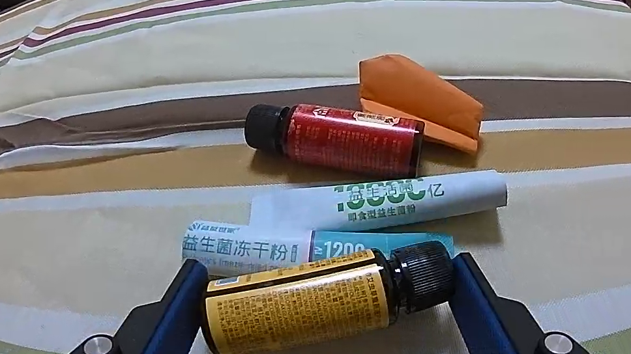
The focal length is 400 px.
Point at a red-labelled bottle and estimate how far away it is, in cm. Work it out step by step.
Pixel: (335, 140)
Edges: (243, 123), (419, 154)
Apparent span = √((419 - 243)² + (154 - 123)²) = 179 px
Actual span ≈ 7.1 cm
Depth = focal length · actual span / apparent span = 400 · 7.1 / 179 = 15.9 cm
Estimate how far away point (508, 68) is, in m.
0.20
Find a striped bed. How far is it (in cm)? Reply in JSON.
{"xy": [257, 19], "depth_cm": 25.0}
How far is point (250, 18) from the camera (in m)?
0.25
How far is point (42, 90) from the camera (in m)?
0.22
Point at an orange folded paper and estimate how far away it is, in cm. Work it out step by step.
Pixel: (420, 101)
Edges: (358, 71), (480, 130)
Apparent span = √((480 - 358)² + (130 - 71)²) = 136 px
Actual span ≈ 5.9 cm
Depth = focal length · actual span / apparent span = 400 · 5.9 / 136 = 17.4 cm
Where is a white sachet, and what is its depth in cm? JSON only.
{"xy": [387, 202], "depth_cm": 13.8}
